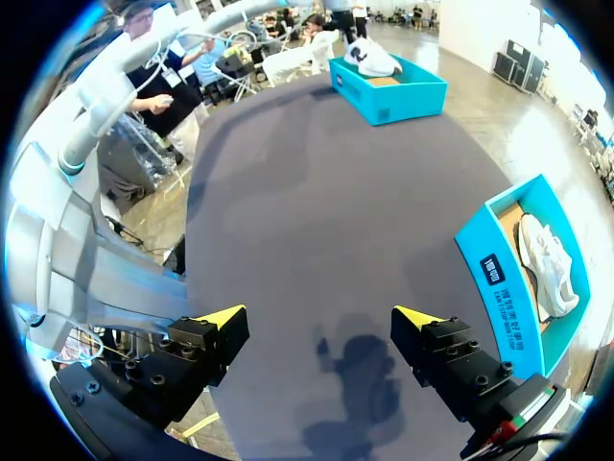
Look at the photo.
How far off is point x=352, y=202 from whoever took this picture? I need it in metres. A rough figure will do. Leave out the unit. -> 0.45
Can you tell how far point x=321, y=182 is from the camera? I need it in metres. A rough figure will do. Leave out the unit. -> 0.49
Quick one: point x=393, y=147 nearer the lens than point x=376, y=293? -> No
